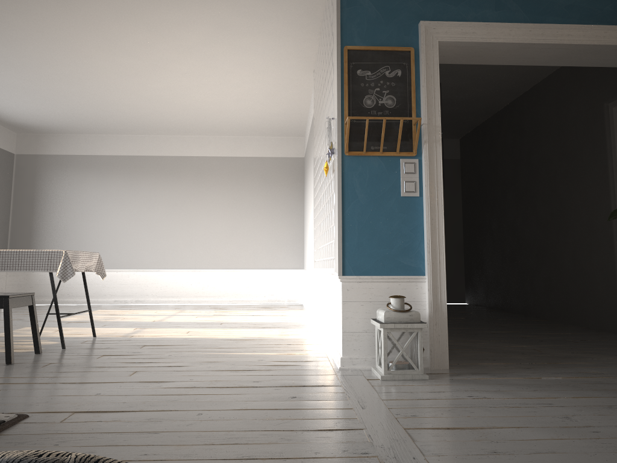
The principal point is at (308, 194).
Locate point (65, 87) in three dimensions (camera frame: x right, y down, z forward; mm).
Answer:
(-3224, -1422, 7068)

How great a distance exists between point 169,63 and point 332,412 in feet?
16.0

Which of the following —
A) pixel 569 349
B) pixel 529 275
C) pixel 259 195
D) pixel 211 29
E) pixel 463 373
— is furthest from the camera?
pixel 259 195

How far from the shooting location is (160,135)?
965cm

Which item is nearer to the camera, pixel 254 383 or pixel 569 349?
pixel 254 383

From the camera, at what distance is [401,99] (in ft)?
12.1

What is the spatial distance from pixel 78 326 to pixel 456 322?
4307mm

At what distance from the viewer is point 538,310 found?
679cm

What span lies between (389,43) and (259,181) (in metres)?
6.12

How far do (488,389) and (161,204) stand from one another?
24.9 ft

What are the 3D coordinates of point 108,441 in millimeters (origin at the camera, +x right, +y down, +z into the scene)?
(-757, 933, 2020)

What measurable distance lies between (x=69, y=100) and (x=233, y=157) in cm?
297

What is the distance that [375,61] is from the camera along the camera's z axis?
12.2 feet

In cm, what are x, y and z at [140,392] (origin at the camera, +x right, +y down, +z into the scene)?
(-88, 104, 281)

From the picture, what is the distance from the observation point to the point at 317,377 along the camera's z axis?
10.4 ft

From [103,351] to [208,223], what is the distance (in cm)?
538

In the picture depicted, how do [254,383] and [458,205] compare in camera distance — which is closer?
[254,383]

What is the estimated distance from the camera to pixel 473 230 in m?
9.12

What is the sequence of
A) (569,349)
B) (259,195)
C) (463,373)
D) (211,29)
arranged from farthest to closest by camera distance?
(259,195)
(211,29)
(569,349)
(463,373)

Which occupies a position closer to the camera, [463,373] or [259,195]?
[463,373]

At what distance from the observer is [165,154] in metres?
9.61

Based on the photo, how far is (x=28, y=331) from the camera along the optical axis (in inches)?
213

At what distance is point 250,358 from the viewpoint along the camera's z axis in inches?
151
